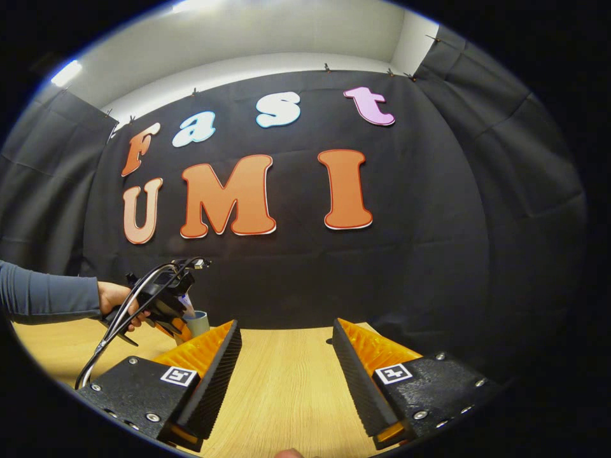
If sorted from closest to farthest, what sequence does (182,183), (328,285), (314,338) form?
(314,338), (328,285), (182,183)

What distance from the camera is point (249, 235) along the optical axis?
0.61 meters

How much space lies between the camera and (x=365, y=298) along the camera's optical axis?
58.7 cm

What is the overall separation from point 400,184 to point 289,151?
0.38 meters

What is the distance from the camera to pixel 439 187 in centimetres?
57.0

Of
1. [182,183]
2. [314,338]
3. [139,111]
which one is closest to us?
[314,338]

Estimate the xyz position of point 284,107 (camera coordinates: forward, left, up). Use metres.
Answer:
(0.662, 0.068, 0.539)

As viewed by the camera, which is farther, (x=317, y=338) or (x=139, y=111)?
(x=139, y=111)

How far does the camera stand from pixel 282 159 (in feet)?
2.06

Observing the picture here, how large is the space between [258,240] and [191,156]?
1.566 feet

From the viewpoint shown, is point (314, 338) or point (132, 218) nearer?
point (314, 338)

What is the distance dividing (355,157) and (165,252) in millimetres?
780

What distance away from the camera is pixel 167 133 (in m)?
0.70

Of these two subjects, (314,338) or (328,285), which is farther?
(328,285)

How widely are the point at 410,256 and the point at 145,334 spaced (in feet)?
3.00

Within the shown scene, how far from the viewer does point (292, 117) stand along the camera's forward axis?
65.1 centimetres

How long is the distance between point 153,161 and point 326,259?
876 millimetres

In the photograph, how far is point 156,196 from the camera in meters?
0.66

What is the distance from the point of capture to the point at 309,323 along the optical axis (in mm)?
597

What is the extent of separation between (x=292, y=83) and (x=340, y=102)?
0.26 metres

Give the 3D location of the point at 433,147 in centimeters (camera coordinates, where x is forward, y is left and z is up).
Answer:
(58.1, -47.9, 33.9)

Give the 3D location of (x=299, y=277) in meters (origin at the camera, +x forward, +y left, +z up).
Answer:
(0.601, 0.016, -0.167)

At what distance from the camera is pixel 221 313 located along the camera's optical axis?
0.60 m
